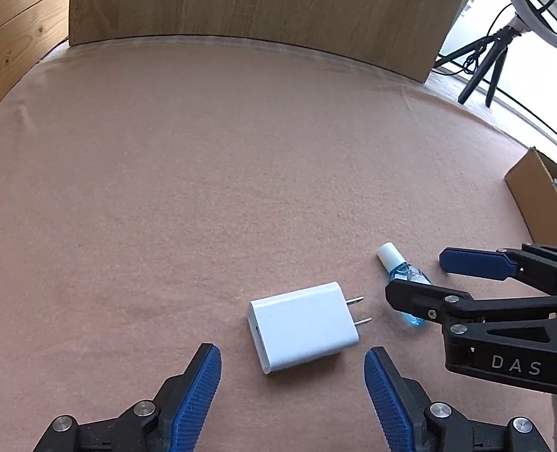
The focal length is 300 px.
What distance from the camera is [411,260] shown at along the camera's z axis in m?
0.197

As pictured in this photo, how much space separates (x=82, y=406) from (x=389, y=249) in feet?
0.671

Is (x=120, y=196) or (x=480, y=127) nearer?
(x=120, y=196)

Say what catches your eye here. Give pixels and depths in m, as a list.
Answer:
- white charger (303,327): 0.137 m
- cardboard box (539,197): 0.258 m

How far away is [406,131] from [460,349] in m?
0.261

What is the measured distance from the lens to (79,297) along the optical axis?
5.30 inches

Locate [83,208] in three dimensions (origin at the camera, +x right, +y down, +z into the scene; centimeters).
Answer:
(-12.7, -1.6, 16.5)

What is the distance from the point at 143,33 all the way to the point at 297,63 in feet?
0.715

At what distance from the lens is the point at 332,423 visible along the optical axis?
0.126 metres

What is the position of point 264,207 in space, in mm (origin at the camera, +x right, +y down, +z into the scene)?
(-9, -12, 194)

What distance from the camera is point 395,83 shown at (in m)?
0.361

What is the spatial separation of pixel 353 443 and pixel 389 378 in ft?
0.236

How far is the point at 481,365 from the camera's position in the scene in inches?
3.54

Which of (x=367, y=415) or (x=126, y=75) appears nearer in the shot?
(x=367, y=415)

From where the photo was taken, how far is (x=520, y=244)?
0.822 ft

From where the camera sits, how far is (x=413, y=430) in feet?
0.198

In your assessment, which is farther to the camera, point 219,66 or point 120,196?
point 219,66

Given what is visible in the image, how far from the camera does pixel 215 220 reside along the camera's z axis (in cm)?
18.0
